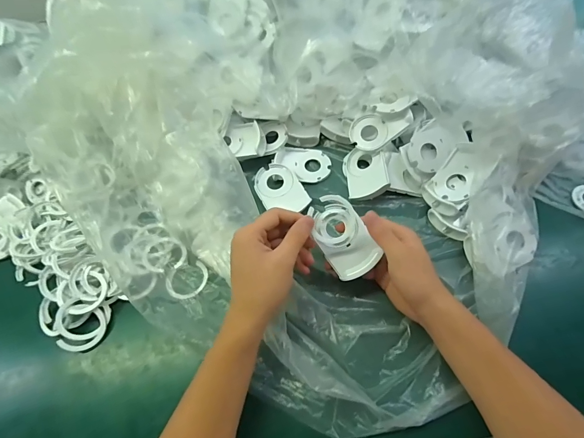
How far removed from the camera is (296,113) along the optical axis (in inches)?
20.46

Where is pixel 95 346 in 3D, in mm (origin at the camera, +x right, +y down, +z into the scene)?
(-225, 149, 414)

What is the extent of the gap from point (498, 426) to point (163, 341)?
356 mm

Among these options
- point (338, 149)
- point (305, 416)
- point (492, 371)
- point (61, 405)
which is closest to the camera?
point (492, 371)

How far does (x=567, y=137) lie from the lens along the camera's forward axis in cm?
37.6

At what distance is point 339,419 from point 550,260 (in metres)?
0.308

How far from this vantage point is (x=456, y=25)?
1.165ft

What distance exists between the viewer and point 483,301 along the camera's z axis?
34.0 cm

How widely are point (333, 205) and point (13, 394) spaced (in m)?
0.410

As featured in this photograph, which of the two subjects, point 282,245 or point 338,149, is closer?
point 282,245

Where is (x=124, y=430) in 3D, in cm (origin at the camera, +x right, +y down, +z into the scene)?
(-16.8, 21.7, 35.9)

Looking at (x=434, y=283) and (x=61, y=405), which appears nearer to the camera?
(x=434, y=283)

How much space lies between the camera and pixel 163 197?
457 mm

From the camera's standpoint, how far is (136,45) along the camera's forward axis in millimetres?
467

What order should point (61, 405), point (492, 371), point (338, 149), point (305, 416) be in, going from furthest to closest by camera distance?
point (338, 149), point (61, 405), point (305, 416), point (492, 371)

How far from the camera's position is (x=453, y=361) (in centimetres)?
30.3

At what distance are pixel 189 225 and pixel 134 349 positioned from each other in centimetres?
15.3

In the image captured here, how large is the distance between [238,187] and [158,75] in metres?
0.186

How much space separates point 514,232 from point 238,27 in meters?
0.470

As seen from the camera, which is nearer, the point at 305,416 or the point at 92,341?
the point at 305,416

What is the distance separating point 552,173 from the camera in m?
0.420

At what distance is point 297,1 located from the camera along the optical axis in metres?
0.551

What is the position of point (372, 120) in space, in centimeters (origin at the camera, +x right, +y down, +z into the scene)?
(11.3, -13.6, 45.8)
